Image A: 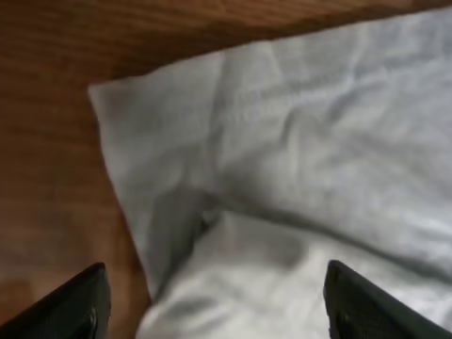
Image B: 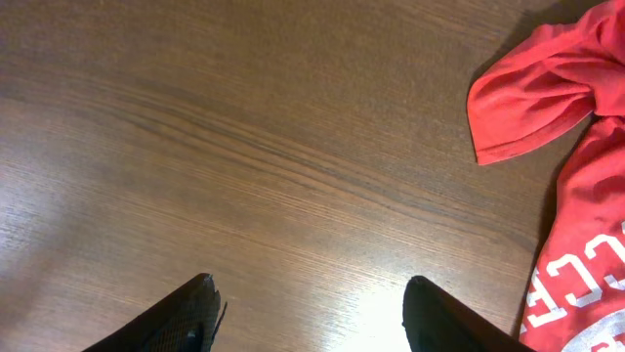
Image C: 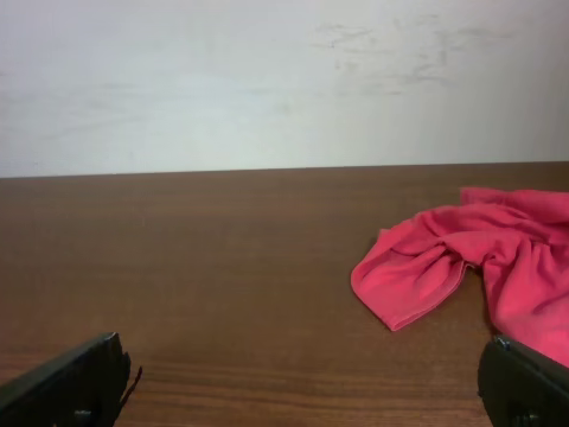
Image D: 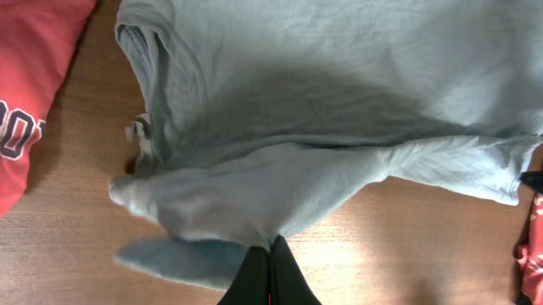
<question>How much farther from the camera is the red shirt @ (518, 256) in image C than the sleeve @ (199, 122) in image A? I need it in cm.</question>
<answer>24.9 centimeters.</answer>
